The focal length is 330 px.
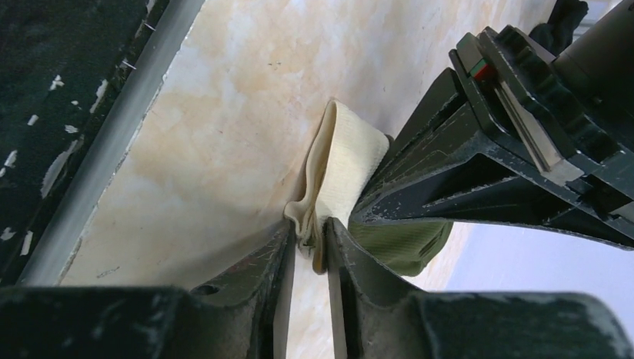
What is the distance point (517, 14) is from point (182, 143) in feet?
1.364

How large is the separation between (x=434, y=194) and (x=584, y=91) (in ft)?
0.208

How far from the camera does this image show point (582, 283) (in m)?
0.597

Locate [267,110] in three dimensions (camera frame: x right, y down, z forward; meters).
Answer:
(-0.018, -0.024, 0.117)

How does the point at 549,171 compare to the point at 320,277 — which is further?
the point at 320,277

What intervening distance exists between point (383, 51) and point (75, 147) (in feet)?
0.459

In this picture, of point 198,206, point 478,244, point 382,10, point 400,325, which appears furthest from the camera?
point 478,244

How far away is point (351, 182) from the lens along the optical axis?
153mm

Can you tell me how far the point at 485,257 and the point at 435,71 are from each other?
0.574m

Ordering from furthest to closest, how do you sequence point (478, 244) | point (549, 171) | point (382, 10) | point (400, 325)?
point (478, 244) → point (382, 10) → point (549, 171) → point (400, 325)

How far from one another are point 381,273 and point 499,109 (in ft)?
0.225

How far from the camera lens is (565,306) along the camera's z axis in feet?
0.107

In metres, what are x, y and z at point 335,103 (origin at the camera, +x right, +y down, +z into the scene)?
(0.008, -0.033, 0.145)

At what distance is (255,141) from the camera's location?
11.8 cm

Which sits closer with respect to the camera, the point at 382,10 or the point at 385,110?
the point at 382,10

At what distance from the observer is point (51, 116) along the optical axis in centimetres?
6.8

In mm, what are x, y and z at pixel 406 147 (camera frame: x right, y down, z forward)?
(40, -14, 147)

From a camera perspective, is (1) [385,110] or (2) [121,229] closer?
(2) [121,229]

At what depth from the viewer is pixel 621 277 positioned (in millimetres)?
576

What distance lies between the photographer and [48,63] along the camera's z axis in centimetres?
6.4

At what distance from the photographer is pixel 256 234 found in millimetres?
136

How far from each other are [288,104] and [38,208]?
0.080 metres

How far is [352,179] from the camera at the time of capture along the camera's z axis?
0.153 metres
